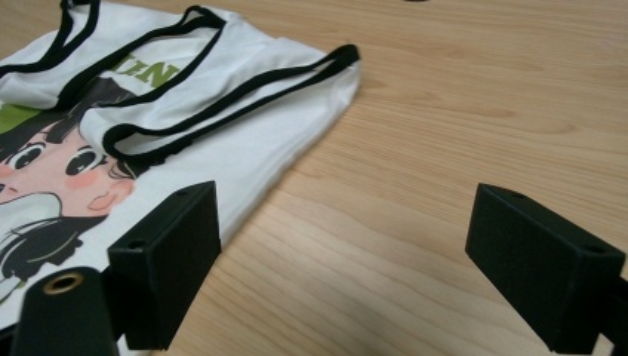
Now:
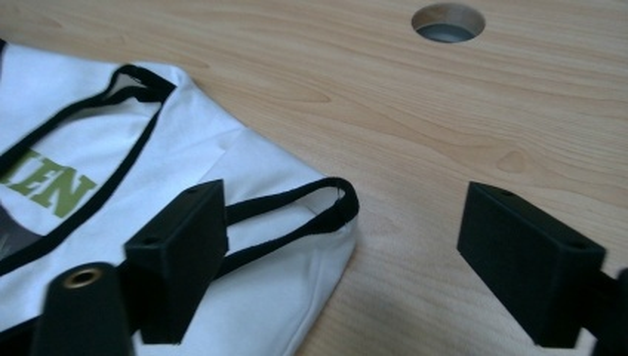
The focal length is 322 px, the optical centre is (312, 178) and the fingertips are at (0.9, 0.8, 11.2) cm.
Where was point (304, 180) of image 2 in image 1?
[321, 58]
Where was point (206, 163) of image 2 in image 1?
[256, 52]
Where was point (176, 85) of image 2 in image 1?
[229, 20]
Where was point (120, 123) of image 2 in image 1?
[189, 43]
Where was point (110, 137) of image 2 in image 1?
[181, 51]
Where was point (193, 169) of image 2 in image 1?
[247, 58]
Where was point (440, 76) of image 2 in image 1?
[412, 17]
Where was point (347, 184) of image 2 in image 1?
[351, 51]
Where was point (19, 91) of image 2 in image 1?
[113, 25]
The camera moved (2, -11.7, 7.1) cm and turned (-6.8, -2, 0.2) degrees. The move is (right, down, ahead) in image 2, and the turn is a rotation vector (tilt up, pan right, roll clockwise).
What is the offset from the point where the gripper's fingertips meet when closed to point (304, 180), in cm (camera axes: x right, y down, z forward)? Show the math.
Same point in image 1: (321, 58)
Lens distortion: small
Without the rotation = (321, 58) rotated by (6.8, 2, -0.2) degrees = (333, 12)
Parallax in y = 12 − 180 = -168 px
Pixels from centre = 12 − 178 = -166 px
Depth = (focal length × move down − pixels from centre × move ahead) / parallax = (322 × (-11.7) − (-166) × 7.1) / (-168) = (-3767.4 − (-1178.6)) / (-168) = -2588.8 / (-168) = 15.4 cm
Right of the camera = (x − centre x) × depth / focal length = (304 − 312) × 15.4 / 322 = -0.4 cm
Down from the camera = (y − centre y) × depth / focal length = (180 − 178) × 15.4 / 322 = 0.1 cm
Offset = (right, down, depth) − fingertips = (-0.4, 0.1, 15.4) − (0.9, 0.8, 11.2) = (-1.3, -0.7, 4.2) cm
If I closed now, would that point be between the fingertips? no
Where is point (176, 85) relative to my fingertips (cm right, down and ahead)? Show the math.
Same point in image 1: (229, 20)
Lens distortion: small
Without the rotation = (229, 20) rotated by (6.8, 2, -0.2) degrees = (235, -29)
Parallax in y = -29 − 85 = -114 px
Pixels from centre = -29 − 178 = -207 px
Depth = (focal length × move down − pixels from centre × move ahead) / parallax = (322 × (-11.7) − (-207) × 7.1) / (-114) = (-3767.4 − (-1469.7)) / (-114) = -2297.7 / (-114) = 20.2 cm
Right of the camera = (x − centre x) × depth / focal length = (176 − 312) × 20.2 / 322 = -8.5 cm
Down from the camera = (y − centre y) × depth / focal length = (85 − 178) × 20.2 / 322 = -5.8 cm
Offset = (right, down, depth) − fingertips = (-8.5, -5.8, 20.2) − (0.9, 0.8, 11.2) = (-9.4, -6.6, 9.0) cm
If I closed now, would that point be between the fingertips? no
